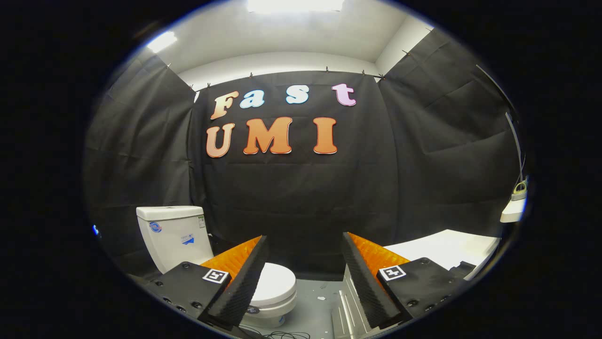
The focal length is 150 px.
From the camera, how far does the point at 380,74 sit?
4.035 feet

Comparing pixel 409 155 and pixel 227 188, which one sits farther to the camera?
pixel 227 188

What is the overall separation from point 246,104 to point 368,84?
49.76 inches

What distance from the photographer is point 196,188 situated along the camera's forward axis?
1.291m

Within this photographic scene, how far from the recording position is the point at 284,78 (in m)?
1.330

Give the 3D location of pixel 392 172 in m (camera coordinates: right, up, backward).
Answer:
(0.683, 0.028, -1.070)

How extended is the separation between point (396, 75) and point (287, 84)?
1158 mm

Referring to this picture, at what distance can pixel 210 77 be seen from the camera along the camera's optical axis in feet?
5.061

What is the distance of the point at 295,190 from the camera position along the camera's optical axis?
1169 millimetres

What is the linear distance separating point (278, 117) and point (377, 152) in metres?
0.897

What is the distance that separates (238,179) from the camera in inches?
48.90

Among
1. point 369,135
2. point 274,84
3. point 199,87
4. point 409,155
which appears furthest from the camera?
point 199,87

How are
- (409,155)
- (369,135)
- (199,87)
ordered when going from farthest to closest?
(199,87), (369,135), (409,155)

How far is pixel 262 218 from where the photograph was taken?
1197 mm

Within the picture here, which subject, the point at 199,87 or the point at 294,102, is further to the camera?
the point at 199,87

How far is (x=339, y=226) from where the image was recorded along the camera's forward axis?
1.115 m

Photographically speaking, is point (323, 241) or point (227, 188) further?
point (227, 188)

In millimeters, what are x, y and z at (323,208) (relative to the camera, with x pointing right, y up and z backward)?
(135, -287, -1138)

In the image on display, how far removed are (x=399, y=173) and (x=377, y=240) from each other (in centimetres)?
64.2

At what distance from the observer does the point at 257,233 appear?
1201mm

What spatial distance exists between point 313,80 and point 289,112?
0.519 metres

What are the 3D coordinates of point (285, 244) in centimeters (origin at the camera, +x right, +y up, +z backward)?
(-16.5, -65.9, -116.4)

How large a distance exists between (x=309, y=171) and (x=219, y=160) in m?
0.865
